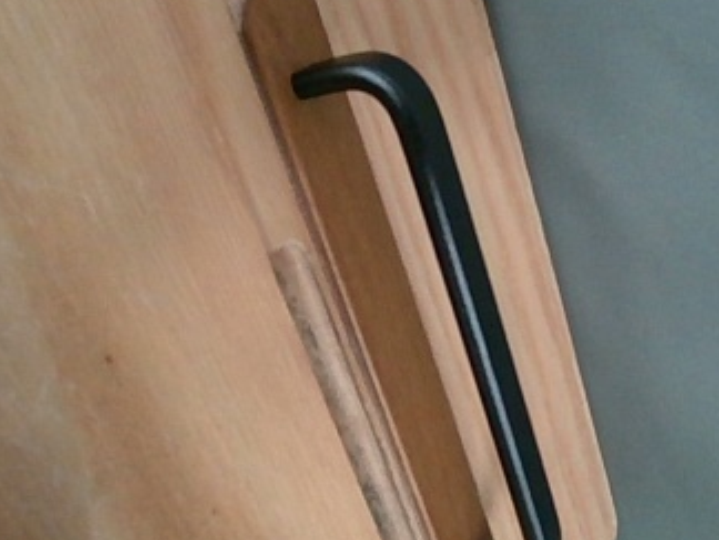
Question: Which sits closer to the camera, the spot at pixel (589, 503) or the spot at pixel (129, 218), in this frame?
A) the spot at pixel (589, 503)
B) the spot at pixel (129, 218)
Answer: B) the spot at pixel (129, 218)

Question: Tell me if the spot at pixel (533, 147) is beyond 10 cm from the camera.
A) Yes
B) No
Answer: A) Yes

Question: how far between the spot at pixel (533, 147) and the spot at pixel (569, 256)
A) 3 cm
B) 5 cm
Answer: B) 5 cm

Question: Which is closer: the spot at pixel (34, 341), the spot at pixel (569, 256)?
A) the spot at pixel (34, 341)
B) the spot at pixel (569, 256)
Answer: A) the spot at pixel (34, 341)

Question: Range to the spot at pixel (118, 410)?
A) 16 cm
B) 67 cm
C) 32 cm
Answer: A) 16 cm

